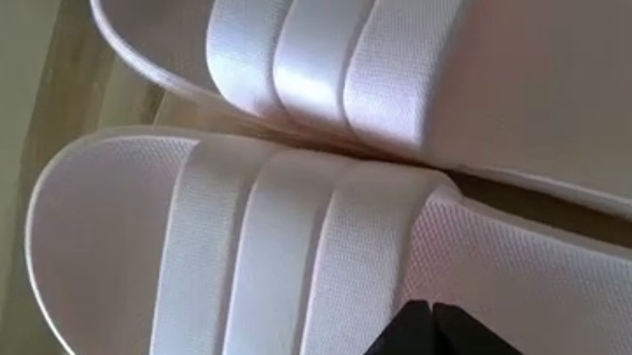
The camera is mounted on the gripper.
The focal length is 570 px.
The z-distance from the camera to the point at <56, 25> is 15.6 in.
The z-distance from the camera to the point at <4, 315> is 15.1 in.
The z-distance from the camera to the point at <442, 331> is 3.5 in.
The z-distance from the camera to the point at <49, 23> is 15.7 in.
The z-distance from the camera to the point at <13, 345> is 15.0 in.
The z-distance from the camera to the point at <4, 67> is 15.8 in.
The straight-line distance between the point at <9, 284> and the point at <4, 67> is 5.5 in.
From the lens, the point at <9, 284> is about 15.1 in away.
